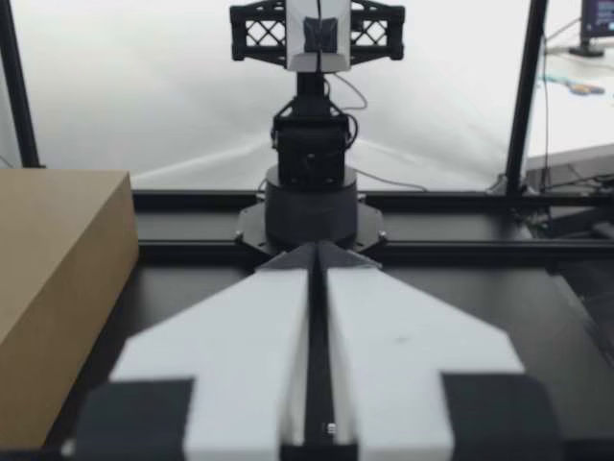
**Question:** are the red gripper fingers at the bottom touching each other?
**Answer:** Fingers are white, not red; slight gap between them

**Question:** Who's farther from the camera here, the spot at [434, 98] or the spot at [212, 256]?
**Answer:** the spot at [434, 98]

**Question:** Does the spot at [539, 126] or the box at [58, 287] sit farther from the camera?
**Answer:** the spot at [539, 126]

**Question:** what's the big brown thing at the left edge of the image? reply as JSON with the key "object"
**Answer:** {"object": "cardboard box"}

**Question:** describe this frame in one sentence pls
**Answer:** A gripper's view across a dark work surface toward a black robot arm base mounted on a frame, with a bright backdrop behind it.

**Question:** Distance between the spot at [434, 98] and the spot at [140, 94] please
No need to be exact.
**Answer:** 46 cm

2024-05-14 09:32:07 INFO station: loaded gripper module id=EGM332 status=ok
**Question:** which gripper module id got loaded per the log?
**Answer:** The loaded gripper module id is EGM332.

